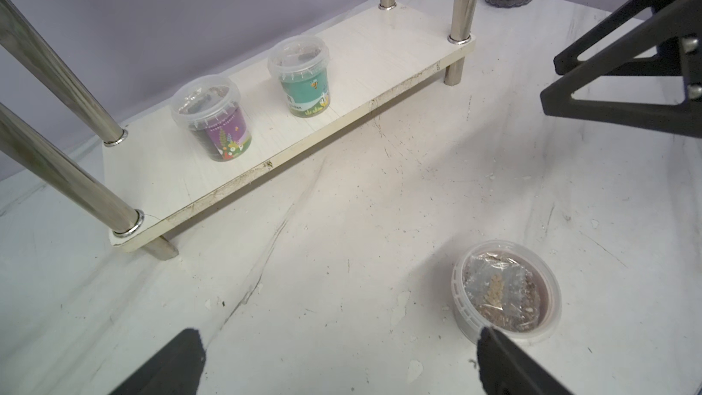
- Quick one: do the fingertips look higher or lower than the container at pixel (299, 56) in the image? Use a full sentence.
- In the image, the fingertips appear lower than the container at pixel (299, 56).
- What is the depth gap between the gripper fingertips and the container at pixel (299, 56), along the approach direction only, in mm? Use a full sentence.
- Looking down the gripper's axis, the fingertips are behind the container at pixel (299, 56) by 287 mm.
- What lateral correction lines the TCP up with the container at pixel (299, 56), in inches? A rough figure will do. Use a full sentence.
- The sideways correction needed to align the end effector with the container at pixel (299, 56) is 2 in to the left.
